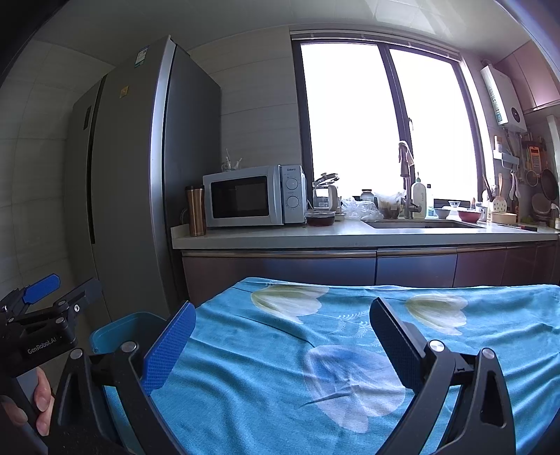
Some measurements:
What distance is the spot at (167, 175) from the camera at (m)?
about 0.755 meters
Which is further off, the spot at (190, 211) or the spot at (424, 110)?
the spot at (424, 110)
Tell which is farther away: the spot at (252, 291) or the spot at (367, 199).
the spot at (367, 199)
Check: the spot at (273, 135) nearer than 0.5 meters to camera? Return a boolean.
false
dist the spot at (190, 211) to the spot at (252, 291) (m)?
about 0.497 meters
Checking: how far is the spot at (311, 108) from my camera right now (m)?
about 1.230 meters
